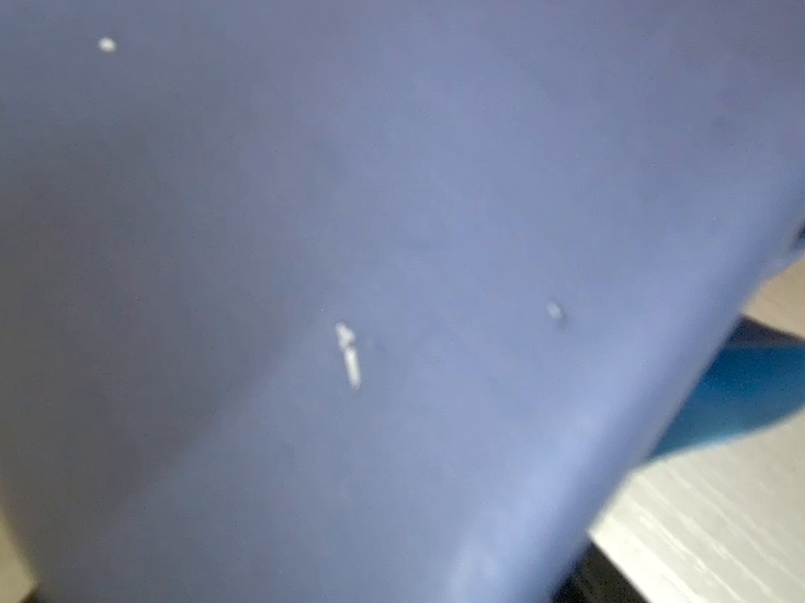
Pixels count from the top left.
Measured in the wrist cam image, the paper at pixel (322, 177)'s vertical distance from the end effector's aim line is 67mm up.
